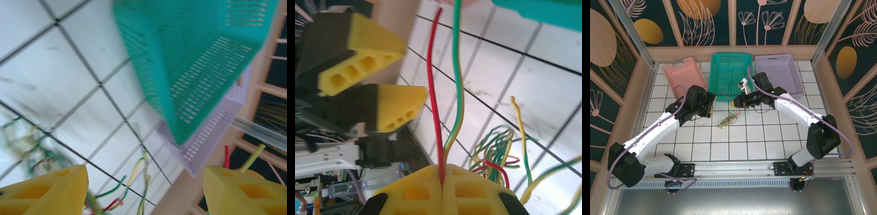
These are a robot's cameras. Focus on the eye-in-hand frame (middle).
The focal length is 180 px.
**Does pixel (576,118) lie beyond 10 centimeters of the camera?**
yes

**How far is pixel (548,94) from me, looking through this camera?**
23.6 centimeters.

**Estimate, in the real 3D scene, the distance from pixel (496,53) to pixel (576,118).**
About 15.7 centimeters.

